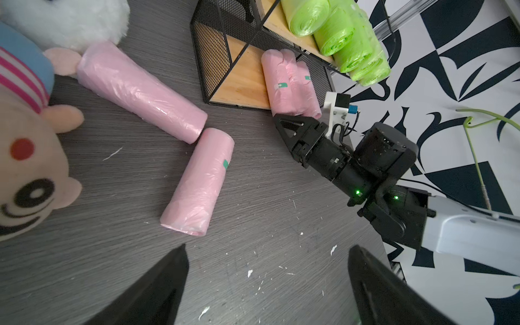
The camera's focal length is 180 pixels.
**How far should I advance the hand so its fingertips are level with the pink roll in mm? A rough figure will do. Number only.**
130

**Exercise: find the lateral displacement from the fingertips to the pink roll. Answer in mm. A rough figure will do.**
left 81

